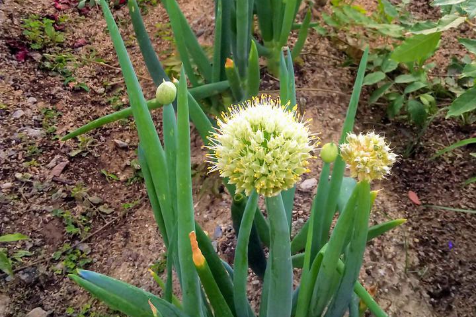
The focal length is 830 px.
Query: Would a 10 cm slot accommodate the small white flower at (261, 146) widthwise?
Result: Yes
